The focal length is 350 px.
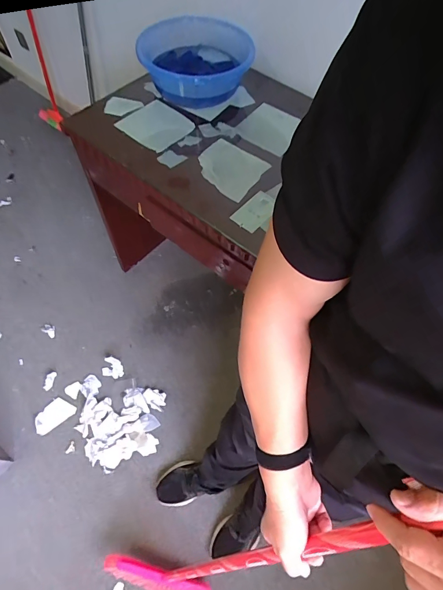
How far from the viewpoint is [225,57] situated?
1116 millimetres

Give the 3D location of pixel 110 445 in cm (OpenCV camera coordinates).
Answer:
(-39.4, 53.7, 123.5)

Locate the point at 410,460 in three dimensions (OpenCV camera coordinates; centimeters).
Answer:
(17.1, 14.9, 31.3)

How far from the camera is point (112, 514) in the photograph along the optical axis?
1147mm

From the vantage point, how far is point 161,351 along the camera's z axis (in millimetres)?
1441

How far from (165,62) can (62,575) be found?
1644mm

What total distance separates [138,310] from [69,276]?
36.1cm

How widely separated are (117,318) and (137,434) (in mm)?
506

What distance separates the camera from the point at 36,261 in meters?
1.653

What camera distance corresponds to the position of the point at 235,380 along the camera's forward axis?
1.358m

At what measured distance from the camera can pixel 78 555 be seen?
109.7cm

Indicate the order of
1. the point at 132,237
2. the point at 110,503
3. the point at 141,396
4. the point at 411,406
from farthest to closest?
the point at 132,237, the point at 141,396, the point at 110,503, the point at 411,406

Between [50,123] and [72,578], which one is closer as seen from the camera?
[72,578]

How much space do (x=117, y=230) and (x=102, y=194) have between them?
238 mm

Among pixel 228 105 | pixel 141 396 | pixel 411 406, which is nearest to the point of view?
pixel 411 406

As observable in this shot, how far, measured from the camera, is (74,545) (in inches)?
43.67

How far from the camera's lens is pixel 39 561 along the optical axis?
43.22 inches

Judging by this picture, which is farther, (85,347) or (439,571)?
(85,347)

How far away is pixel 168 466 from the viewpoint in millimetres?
1226

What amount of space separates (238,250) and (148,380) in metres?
0.798

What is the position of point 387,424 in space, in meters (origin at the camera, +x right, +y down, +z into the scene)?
(0.147, 0.115, 0.308)

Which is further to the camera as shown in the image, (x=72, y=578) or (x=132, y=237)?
(x=132, y=237)

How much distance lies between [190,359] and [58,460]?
0.584 metres
